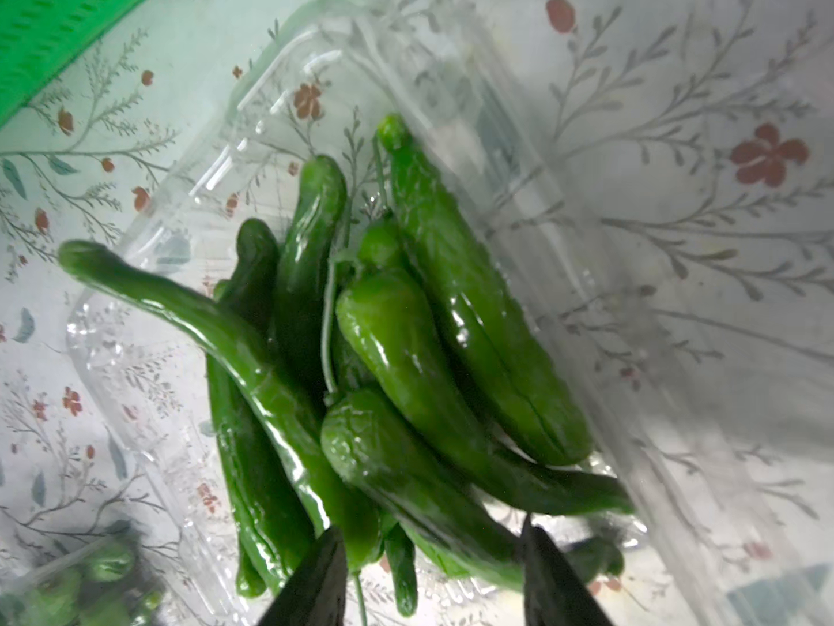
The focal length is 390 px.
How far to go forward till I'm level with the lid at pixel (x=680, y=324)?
About 3.9 centimeters.
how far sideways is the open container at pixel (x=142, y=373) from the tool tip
Left 15.2 centimeters.
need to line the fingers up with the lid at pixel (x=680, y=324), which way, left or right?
Right.
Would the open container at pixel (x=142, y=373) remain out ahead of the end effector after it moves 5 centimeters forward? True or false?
True.
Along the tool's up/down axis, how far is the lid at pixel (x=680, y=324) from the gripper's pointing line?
Up 3.9 centimeters.
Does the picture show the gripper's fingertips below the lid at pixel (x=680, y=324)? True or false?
True.
